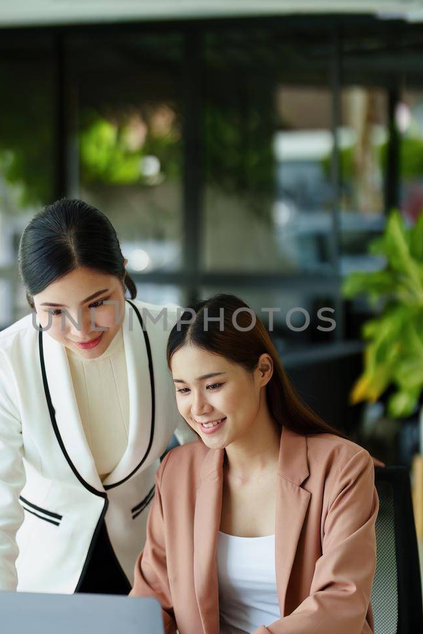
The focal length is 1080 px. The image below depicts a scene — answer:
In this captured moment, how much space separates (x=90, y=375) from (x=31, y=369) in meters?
0.16

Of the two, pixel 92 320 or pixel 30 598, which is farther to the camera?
pixel 92 320

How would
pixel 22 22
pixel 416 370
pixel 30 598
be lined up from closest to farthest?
pixel 30 598
pixel 416 370
pixel 22 22

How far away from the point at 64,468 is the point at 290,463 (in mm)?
509

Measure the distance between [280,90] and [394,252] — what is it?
159 cm

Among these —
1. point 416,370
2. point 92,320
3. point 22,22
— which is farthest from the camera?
point 22,22

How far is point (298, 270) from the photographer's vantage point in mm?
6693

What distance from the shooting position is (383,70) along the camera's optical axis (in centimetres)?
654

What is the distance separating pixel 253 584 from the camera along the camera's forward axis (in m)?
2.12

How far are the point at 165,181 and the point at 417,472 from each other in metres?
2.55

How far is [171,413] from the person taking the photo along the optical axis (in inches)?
95.8

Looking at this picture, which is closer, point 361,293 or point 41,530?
point 41,530

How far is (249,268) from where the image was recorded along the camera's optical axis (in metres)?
6.84

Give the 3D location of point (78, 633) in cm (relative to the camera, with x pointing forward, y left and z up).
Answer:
(157, 19, -46)

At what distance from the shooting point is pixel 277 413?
7.24 ft

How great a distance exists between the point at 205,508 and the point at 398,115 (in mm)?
4885

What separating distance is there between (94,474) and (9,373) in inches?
11.2

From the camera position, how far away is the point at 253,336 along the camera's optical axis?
2.18 m

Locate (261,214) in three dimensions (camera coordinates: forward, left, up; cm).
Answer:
(685, -32, 65)

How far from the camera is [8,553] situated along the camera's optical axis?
215 centimetres

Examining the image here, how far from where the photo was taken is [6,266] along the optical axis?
22.8ft

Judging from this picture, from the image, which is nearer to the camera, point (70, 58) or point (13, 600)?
point (13, 600)

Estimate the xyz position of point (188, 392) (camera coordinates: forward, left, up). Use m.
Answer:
(2.13, 0.05, -0.15)
